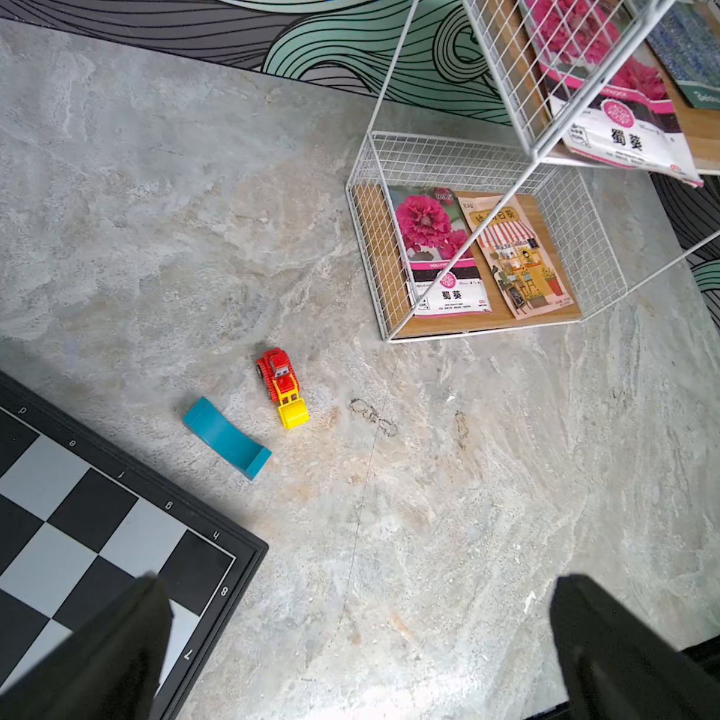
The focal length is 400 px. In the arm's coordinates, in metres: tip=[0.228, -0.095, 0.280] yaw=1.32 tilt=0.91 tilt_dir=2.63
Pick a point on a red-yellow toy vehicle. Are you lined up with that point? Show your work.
Red-yellow toy vehicle: pixel (274, 366)
Where the gripper would land, going straight down: (261, 564)
Offset right in the image: about -0.001 m
Offset up in the image: about 0.154 m
Image right, in the arm's axes = (cos(yaw), sin(yaw)) = (cos(1.32), sin(1.32)) = (0.248, 0.969)
Image up, in the arm's axes = (-sin(yaw), cos(yaw)) = (-0.969, 0.248)
Move = offset right * image right + offset up * image up = -0.001 * (0.248, 0.969) + 0.154 * (-0.969, 0.248) = (-0.149, 0.037) m
Target = tip + move = (0.228, -0.095) + (-0.149, 0.037) = (0.079, -0.058) m
Distance to move = sqrt((-0.149)^2 + 0.037^2) = 0.154 m
Lined up (within 0.02 m)? 0.154 >= 0.02, so no
